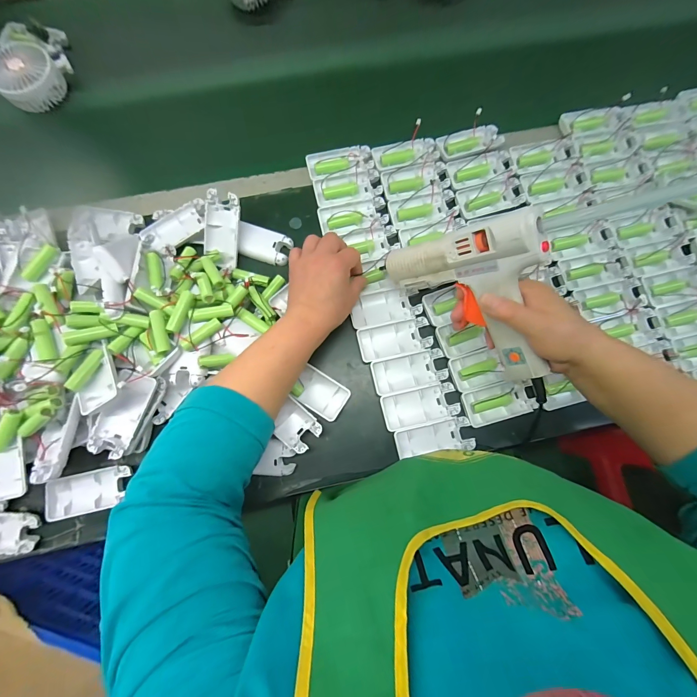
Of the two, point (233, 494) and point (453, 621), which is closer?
point (453, 621)

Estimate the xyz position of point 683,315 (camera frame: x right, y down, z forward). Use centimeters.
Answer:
(45.1, -4.4, 43.7)

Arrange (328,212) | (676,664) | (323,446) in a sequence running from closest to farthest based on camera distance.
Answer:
(676,664) < (323,446) < (328,212)

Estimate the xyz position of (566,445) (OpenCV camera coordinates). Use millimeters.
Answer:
(674, 298, 1001)

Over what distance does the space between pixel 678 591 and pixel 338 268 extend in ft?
1.169

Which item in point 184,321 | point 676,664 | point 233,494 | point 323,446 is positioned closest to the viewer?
point 676,664

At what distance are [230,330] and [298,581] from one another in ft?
0.874

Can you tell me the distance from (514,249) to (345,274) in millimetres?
173

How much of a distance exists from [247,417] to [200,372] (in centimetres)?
12.1

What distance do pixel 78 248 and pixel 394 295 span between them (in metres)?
0.398

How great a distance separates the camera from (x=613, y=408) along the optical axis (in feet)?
1.028

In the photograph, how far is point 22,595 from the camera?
70.1 centimetres

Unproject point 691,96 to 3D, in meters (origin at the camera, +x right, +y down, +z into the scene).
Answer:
(0.540, -0.396, 0.511)

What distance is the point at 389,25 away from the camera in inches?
24.91

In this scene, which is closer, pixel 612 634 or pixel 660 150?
pixel 612 634

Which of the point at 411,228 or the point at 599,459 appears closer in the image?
the point at 411,228

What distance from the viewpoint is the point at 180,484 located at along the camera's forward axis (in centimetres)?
25.3

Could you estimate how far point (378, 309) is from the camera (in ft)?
1.454

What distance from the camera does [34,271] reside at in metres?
0.373

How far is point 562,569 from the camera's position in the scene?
0.222 metres

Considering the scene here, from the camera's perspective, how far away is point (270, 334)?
0.342 m

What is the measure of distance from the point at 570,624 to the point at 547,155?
555mm

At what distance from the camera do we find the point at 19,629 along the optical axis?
2.244ft
